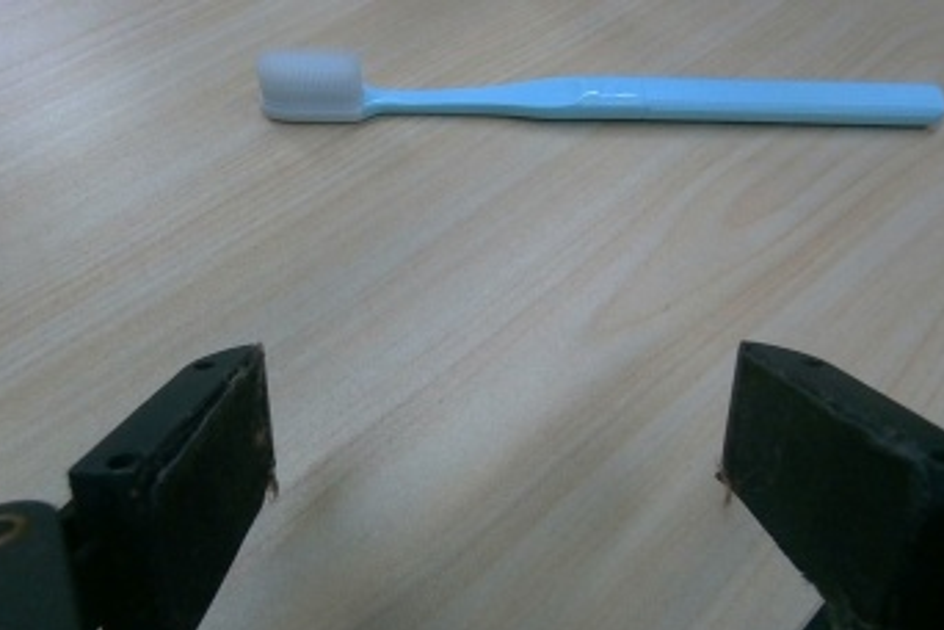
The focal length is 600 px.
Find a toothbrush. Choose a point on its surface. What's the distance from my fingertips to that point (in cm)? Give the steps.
Where the fingertips would meet: at (504, 371), depth ≈ 11.4 cm
Toothbrush: at (316, 89), depth ≈ 15.6 cm
Ahead = object depth − fingertip depth = 15.6 − 11.4 = 4.2 cm
Right of the fingertips ≈ -4.5 cm
Down from the fingertips ≈ -7.0 cm
Straight-line distance = √(ahead² + right² + down²) = √(4.2² + (-4.5)² + (-7.0)²) = 9.3 cm
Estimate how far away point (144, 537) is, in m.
0.061
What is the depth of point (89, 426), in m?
0.123
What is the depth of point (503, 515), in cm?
11.7
